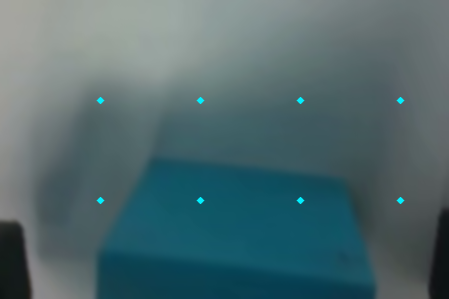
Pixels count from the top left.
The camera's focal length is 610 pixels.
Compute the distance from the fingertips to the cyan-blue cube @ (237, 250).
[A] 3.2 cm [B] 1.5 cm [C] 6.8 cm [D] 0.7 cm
[A] 3.2 cm
